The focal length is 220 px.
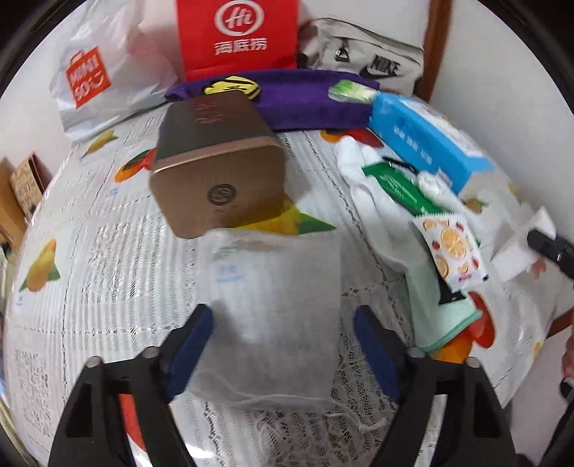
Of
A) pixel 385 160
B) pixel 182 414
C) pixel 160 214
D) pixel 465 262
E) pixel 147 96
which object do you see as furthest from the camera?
pixel 147 96

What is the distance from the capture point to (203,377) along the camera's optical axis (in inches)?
3.95

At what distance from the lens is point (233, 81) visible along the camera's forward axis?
10.61 inches

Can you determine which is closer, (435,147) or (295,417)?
(295,417)

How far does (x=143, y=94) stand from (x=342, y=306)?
0.43 metres

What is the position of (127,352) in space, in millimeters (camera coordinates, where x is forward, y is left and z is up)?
(101, 97, -64)

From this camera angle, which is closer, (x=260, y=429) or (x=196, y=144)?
(x=260, y=429)

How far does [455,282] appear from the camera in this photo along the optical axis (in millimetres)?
116

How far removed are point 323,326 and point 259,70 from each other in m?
0.42

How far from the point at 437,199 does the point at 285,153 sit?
129mm

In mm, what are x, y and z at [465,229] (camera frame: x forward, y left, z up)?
(139, -154, 17)

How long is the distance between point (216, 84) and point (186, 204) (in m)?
0.27

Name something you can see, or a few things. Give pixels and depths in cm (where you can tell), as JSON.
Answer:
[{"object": "gold-ended dark box", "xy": [215, 169], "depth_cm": 11.1}, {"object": "sheer white mesh drawstring pouch", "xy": [273, 313]}]

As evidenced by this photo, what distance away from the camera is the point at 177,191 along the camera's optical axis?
112mm

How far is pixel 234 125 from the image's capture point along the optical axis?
0.393ft

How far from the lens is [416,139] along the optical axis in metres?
0.19

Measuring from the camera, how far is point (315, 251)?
14.6 centimetres

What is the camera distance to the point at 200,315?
0.09 meters
